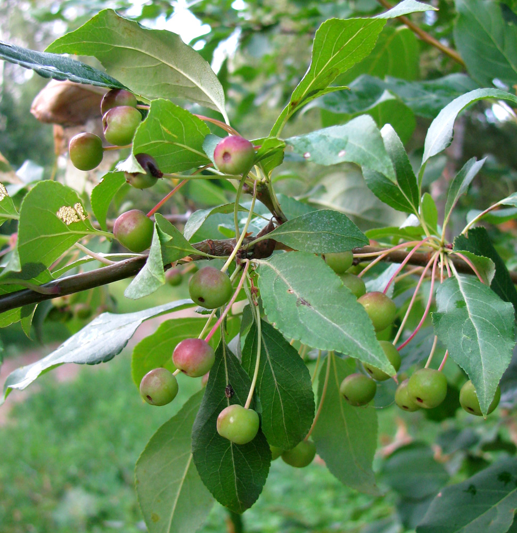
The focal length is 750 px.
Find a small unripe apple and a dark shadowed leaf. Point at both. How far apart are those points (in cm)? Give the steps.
Small unripe apple: pixel (238, 424), depth ≈ 28.1 cm
Dark shadowed leaf: pixel (221, 453), depth ≈ 30.7 cm
Offset in the image plane ≈ 1.9 cm
Depth offset = 30.7 - 28.1 = 2.6 cm
Distance = √(offset in the image plane² + depth offset²) = √(1.9² + 2.6²) = 3.2 cm
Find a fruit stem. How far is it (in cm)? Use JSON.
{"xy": [258, 346], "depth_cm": 29.7}
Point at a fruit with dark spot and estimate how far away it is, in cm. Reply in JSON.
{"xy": [210, 288], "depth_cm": 27.1}
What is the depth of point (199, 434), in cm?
30.7
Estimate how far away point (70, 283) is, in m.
0.282
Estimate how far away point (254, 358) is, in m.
0.305
